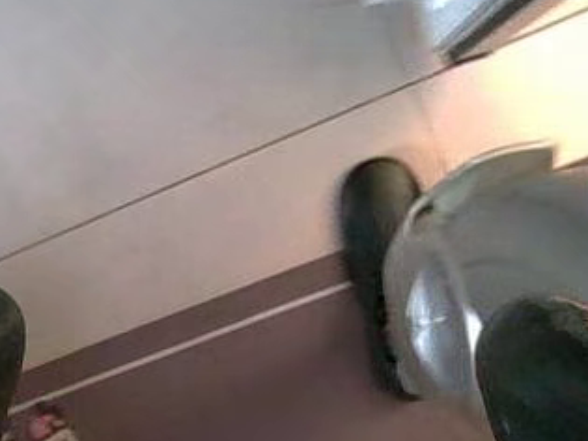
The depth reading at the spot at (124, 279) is 605 millimeters.
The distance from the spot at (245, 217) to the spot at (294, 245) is 44 millimeters.
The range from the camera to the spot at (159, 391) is 611 millimeters.
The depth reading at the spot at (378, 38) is 601 millimeters.
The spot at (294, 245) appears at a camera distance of 609 millimeters.
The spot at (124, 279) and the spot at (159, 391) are 97 millimeters apart.
